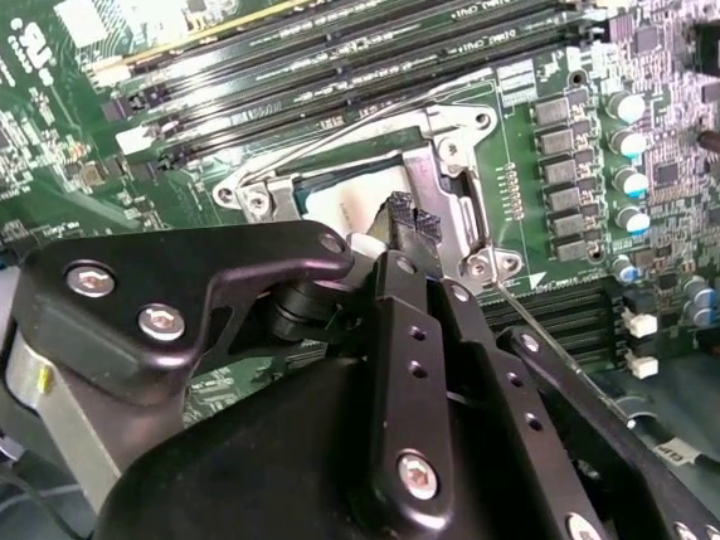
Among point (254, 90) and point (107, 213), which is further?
point (107, 213)

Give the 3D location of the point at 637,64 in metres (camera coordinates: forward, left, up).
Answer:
(0.155, -0.088, 0.065)

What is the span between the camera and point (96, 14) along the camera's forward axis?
0.156 meters

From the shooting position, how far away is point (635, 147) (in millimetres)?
159

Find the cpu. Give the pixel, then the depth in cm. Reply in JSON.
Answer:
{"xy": [340, 199], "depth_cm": 17.2}

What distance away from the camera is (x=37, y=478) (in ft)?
0.828

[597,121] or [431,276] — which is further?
[597,121]

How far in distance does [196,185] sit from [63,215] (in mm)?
56

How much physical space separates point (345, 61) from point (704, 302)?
0.158 m

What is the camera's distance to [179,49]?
0.158 meters

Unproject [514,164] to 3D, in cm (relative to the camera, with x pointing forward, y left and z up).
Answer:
(17.2, -5.3, 3.7)

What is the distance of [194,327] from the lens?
2.88 inches

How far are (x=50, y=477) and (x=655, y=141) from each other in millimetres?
314

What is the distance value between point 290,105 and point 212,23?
0.034 meters

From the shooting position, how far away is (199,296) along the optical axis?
7.9 centimetres

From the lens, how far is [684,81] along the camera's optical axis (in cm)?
15.7

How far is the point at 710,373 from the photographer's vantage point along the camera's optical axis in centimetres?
19.6
